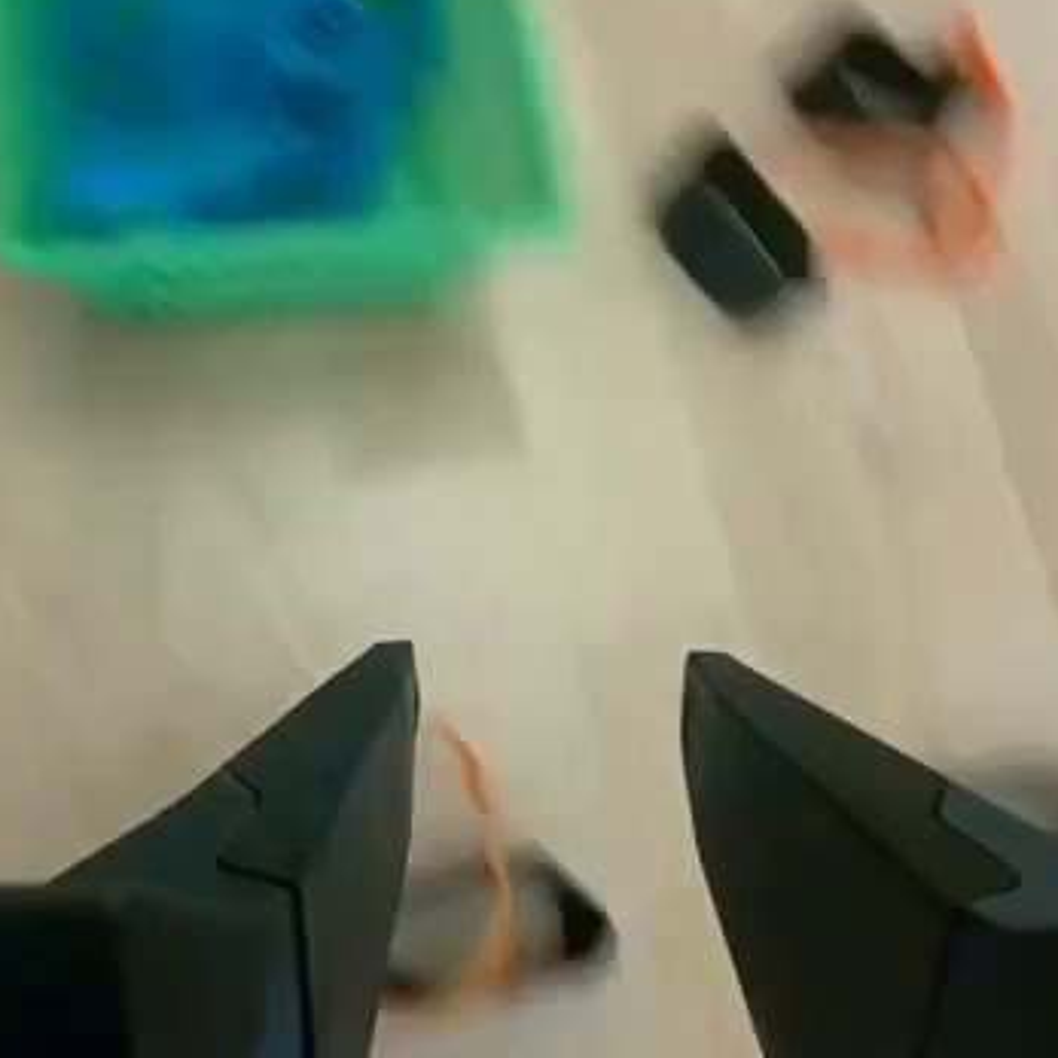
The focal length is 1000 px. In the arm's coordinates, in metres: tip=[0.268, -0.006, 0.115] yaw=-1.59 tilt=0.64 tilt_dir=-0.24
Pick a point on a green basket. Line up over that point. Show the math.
Green basket: at (477, 178)
Going straight down, the gripper lands at: (419, 730)
Gap right in the picture: about 0.008 m
Gap up in the picture: about 0.128 m
Picture right, in the arm's axes = (cos(yaw), sin(yaw)) = (cos(-1.59), sin(-1.59)) = (-0.019, -1.000)
Picture up, in the arm's axes = (-sin(yaw), cos(yaw)) = (1.000, -0.019)
Move = gap right * picture right + gap up * picture up = 0.008 * (-0.019, -1.000) + 0.128 * (1.000, -0.019) = (0.128, -0.010) m
Target = tip + move = (0.268, -0.006) + (0.128, -0.010) = (0.396, -0.016) m
Length of the move = sqrt(0.128^2 + (-0.010)^2) = 0.128 m
Already lined up (within 0.02 m)? 0.128 >= 0.02, so no
